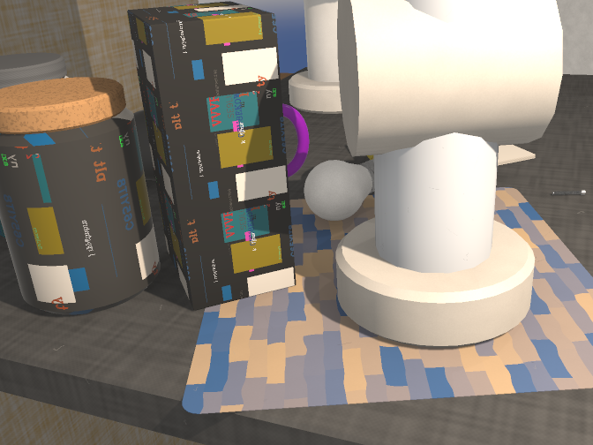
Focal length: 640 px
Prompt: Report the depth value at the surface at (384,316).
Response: About 13.6 inches from the camera.

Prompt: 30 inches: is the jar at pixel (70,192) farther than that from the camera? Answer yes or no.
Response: no

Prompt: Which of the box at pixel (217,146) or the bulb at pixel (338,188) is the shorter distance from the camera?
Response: the box

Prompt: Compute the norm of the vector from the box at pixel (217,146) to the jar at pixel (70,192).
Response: roughly 3.4 inches

